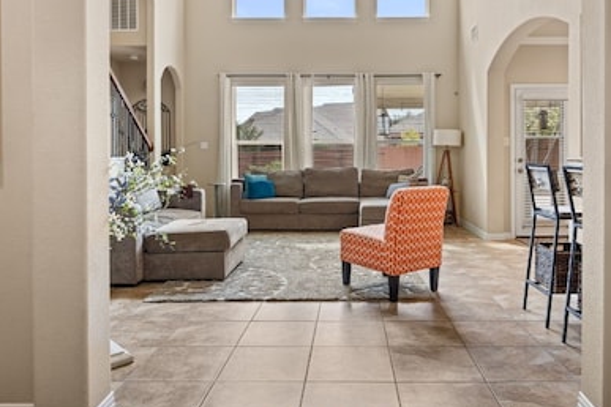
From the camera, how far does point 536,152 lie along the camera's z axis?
7373mm

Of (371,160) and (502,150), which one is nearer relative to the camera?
(502,150)

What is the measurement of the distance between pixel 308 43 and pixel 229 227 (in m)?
4.71

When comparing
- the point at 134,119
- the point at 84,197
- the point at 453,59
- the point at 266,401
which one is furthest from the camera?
the point at 453,59

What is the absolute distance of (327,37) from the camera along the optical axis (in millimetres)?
8805

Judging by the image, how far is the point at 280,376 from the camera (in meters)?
2.88

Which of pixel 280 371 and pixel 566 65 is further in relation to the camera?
pixel 566 65

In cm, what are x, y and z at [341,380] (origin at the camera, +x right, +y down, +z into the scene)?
(18, 86, 280)

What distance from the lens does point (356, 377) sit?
283 centimetres

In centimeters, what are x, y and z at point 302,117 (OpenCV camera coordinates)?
(-4, -139, 892)

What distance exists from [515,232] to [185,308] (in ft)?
15.4

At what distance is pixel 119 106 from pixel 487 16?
4608mm

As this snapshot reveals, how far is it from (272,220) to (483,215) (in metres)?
2.91

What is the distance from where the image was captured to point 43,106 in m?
2.18

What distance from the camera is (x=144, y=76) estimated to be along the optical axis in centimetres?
1004

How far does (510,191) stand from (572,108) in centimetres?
199

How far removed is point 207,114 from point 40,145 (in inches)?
272

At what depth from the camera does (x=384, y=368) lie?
2940 millimetres

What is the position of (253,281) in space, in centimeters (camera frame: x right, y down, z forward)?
(-43, 65, 487)

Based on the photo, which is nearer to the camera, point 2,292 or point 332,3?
point 2,292

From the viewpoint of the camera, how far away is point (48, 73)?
217 cm

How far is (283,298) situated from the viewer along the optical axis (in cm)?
429

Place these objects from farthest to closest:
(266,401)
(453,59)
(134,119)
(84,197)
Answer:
(453,59), (134,119), (266,401), (84,197)
